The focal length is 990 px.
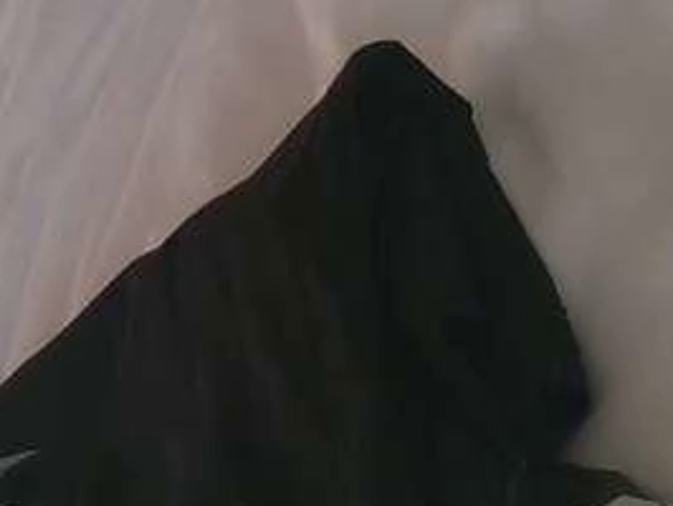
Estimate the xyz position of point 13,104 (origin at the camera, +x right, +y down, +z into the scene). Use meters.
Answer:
(-0.200, -0.092, 0.598)

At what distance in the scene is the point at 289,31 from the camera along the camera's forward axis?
35.8 cm

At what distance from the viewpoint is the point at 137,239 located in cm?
38.9

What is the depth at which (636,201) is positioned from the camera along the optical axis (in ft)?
0.687

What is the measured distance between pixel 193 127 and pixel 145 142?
0.138 feet

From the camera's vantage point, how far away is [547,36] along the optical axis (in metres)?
0.249

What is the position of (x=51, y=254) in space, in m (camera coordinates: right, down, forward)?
(-0.134, 0.001, 0.456)

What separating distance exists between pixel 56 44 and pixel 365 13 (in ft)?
1.084

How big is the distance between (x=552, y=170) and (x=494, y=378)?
5.3cm

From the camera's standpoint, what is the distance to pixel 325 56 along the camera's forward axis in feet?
1.086

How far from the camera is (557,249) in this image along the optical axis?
22.2cm

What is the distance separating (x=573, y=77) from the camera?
237mm

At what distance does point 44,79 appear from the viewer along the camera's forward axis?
583 mm

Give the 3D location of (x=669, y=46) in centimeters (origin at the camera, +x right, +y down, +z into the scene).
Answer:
(7.0, -4.4, 21.8)

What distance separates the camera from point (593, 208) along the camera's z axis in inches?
8.57
